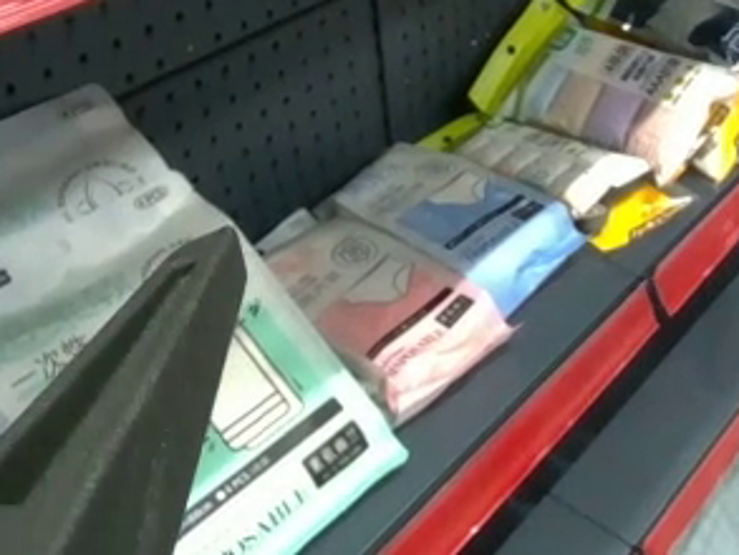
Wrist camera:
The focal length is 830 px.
Looking through the camera, point (3, 515) is about 0.08 metres away.
The direct distance between point (366, 13) and point (351, 127) works out to 0.10 metres.
When point (278, 536) and point (13, 16) are compared by camera distance, the farther is point (278, 536).
The range from the camera to point (351, 127) is 0.79 metres.
Of the two, point (253, 8) and point (129, 238), the farther is point (253, 8).
